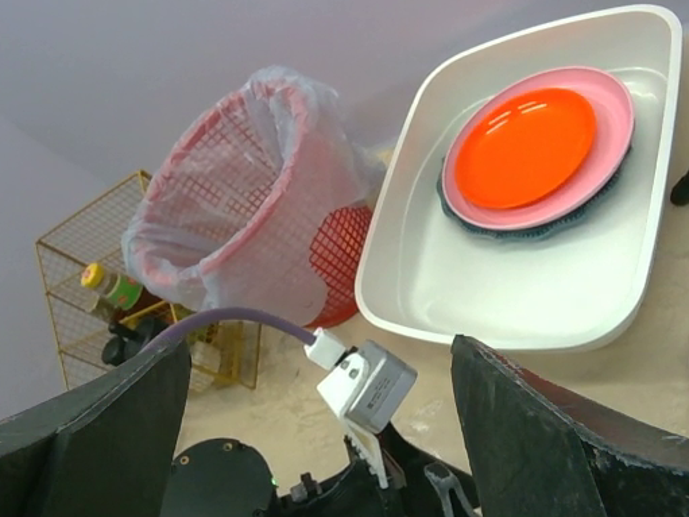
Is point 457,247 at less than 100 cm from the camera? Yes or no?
Yes.
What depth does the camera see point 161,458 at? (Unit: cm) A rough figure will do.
12 cm.
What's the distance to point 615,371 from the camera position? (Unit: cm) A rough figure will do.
45 cm.
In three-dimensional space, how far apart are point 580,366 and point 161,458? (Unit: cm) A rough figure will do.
43 cm.
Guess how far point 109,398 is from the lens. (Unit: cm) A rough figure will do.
10 cm.
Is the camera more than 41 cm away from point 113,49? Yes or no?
Yes.
